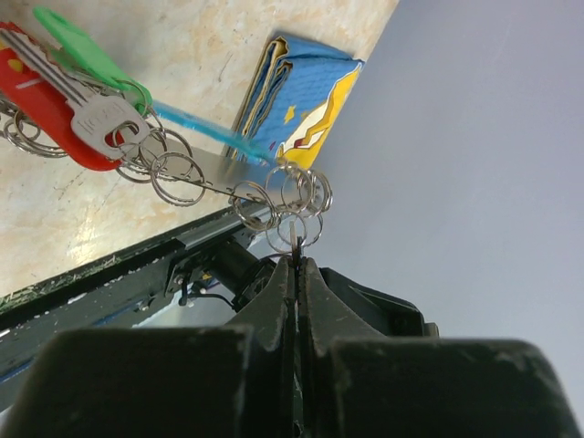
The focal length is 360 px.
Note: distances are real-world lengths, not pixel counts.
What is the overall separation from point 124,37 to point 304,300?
0.685 ft

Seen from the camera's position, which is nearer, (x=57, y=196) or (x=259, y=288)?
(x=57, y=196)

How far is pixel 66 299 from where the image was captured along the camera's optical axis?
1.073 feet

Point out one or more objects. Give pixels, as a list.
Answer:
- keyring [284,195]

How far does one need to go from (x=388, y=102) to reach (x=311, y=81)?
29.3 centimetres

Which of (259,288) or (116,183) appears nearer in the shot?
(116,183)

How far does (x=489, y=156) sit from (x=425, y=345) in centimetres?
66.8

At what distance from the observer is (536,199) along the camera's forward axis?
59.0 centimetres

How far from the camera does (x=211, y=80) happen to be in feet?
1.00

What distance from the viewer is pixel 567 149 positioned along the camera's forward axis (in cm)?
55.5

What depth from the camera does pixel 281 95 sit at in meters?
0.36

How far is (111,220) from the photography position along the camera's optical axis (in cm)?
31.0

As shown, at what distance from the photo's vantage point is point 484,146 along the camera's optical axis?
1.989ft

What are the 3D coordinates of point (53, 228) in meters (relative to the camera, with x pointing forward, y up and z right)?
(0.262, -0.007, -0.180)

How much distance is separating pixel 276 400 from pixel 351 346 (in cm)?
3.1

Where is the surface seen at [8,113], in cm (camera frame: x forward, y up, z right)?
(18.4, 5.5, -15.0)

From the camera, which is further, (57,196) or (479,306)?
(479,306)

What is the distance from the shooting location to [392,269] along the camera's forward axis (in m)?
0.75
